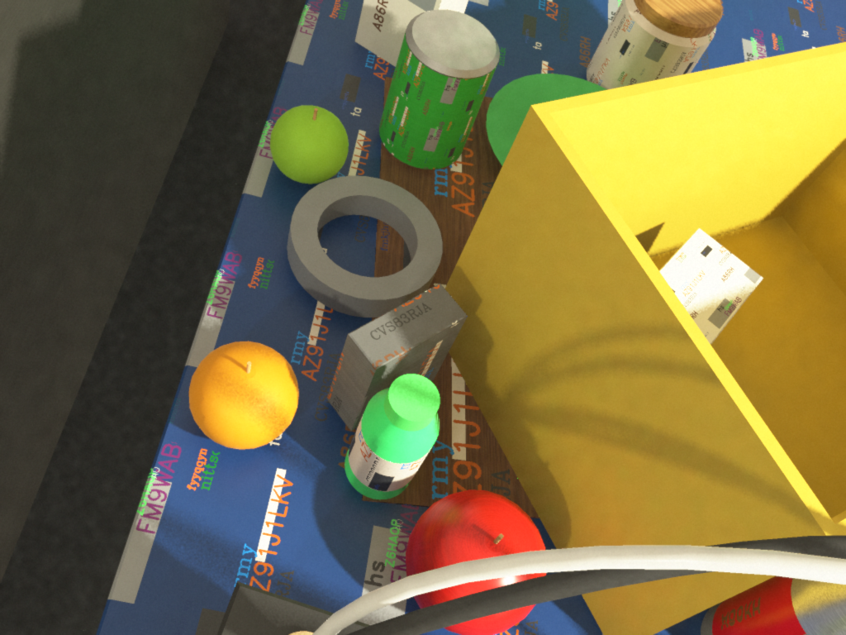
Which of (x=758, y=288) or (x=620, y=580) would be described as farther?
(x=758, y=288)

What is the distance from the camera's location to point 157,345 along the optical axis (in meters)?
1.531

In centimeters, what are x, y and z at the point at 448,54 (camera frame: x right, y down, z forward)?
(1.9, -19.5, 63.5)

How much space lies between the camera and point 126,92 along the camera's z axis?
129.7 centimetres

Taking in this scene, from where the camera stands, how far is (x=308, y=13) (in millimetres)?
790

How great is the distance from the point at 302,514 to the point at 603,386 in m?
0.207

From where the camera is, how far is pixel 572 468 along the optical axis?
0.523 meters

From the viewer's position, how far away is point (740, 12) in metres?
0.965

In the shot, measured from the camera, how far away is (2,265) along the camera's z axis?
3.170ft

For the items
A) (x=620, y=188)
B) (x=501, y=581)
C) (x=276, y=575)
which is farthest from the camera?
(x=620, y=188)

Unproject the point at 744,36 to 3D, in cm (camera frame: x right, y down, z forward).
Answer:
(35.4, -30.8, 94.2)

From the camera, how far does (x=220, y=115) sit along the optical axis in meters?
1.852

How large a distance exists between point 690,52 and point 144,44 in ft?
2.970

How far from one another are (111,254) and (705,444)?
1.238 m

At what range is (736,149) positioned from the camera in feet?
2.020

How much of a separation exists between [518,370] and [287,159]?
24.4 cm

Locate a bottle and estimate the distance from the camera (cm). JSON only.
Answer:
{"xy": [393, 437], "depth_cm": 49.1}

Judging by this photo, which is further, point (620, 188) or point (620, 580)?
point (620, 188)

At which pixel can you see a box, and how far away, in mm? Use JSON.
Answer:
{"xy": [394, 350], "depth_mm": 513}
